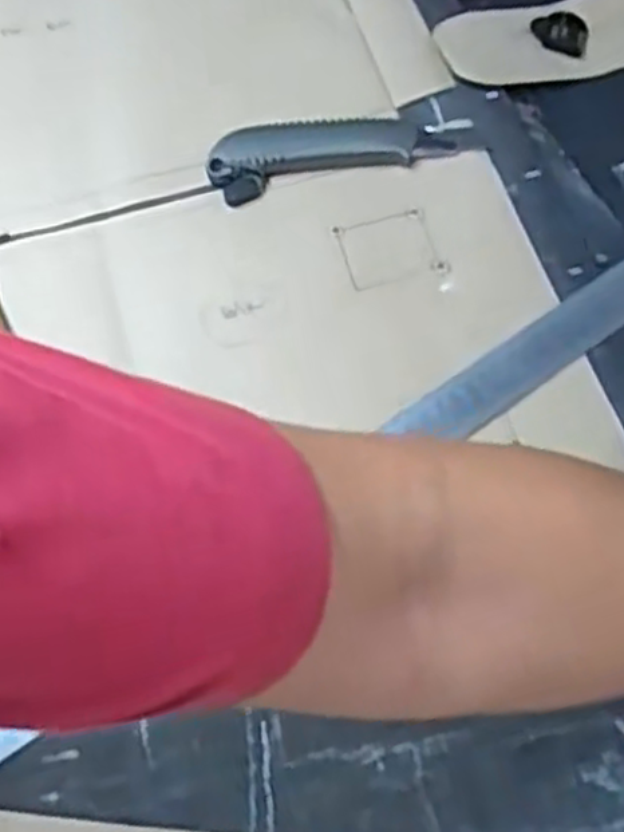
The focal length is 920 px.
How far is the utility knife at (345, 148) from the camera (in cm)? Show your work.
Edge pixels: (222, 195), (454, 141)
Real size across the line of sight ≈ 14.4 cm
Size in pixels = √((454 - 222)² + (195 - 141)²) = 238 px
Distance from the camera = focal length × real size / size in pixels = 920 × 14.4 / 238 = 55.7 cm
